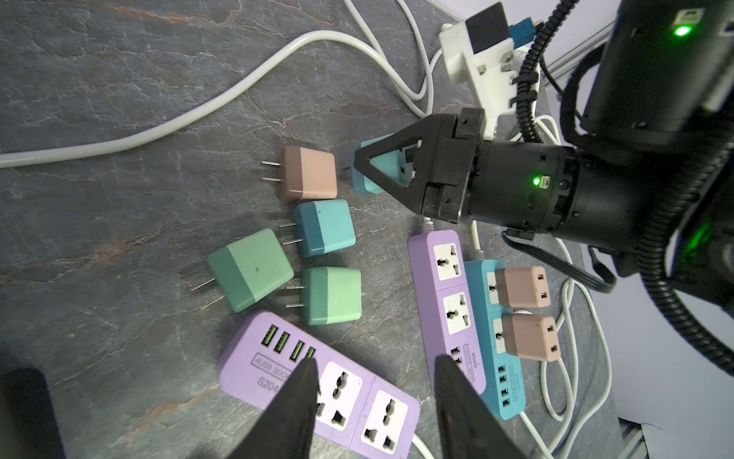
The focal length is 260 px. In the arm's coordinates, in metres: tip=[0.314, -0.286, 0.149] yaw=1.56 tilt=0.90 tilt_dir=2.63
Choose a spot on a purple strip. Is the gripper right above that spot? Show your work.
Purple strip: pixel (258, 358)
Where the gripper would land: (290, 343)
Error right in the picture: about -0.020 m
Error up in the picture: about -0.007 m
Picture right, in the arm's axes = (cos(yaw), sin(yaw)) = (cos(1.56), sin(1.56)) = (0.011, 1.000)
Picture up, in the arm's axes = (-sin(yaw), cos(yaw)) = (-1.000, 0.011)
Move = error right * picture right + error up * picture up = -0.020 * (0.011, 1.000) + (-0.007) * (-1.000, 0.011) = (0.007, -0.020) m
Target = tip + move = (0.314, -0.286) + (0.007, -0.020) = (0.321, -0.306) m
Distance to move = sqrt(0.007^2 + (-0.020)^2) = 0.021 m
Lined up (within 0.02 m)? 0.021 >= 0.02, so no
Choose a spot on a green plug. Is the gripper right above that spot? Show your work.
Green plug: pixel (250, 270)
Where the gripper would land: (290, 343)
Error right in the picture: about -0.030 m
Error up in the picture: about 0.046 m
Picture right, in the arm's axes = (cos(yaw), sin(yaw)) = (cos(1.56), sin(1.56)) = (0.011, 1.000)
Picture up, in the arm's axes = (-sin(yaw), cos(yaw)) = (-1.000, 0.011)
Move = error right * picture right + error up * picture up = -0.030 * (0.011, 1.000) + 0.046 * (-1.000, 0.011) = (-0.046, -0.029) m
Target = tip + move = (0.314, -0.286) + (-0.046, -0.029) = (0.268, -0.315) m
Distance to move = sqrt((-0.046)^2 + (-0.029)^2) = 0.054 m
Lined up (within 0.02 m)? 0.054 >= 0.02, so no
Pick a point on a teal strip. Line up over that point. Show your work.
Teal strip: pixel (512, 393)
Where the gripper would land: (290, 343)
Error right in the picture: about 0.248 m
Error up in the picture: about -0.063 m
Picture right, in the arm's axes = (cos(yaw), sin(yaw)) = (cos(1.56), sin(1.56)) = (0.011, 1.000)
Picture up, in the arm's axes = (-sin(yaw), cos(yaw)) = (-1.000, 0.011)
Move = error right * picture right + error up * picture up = 0.248 * (0.011, 1.000) + (-0.063) * (-1.000, 0.011) = (0.066, 0.247) m
Target = tip + move = (0.314, -0.286) + (0.066, 0.247) = (0.380, -0.039) m
Distance to move = sqrt(0.066^2 + 0.247^2) = 0.256 m
Already lined up (within 0.02 m)? 0.256 >= 0.02, so no
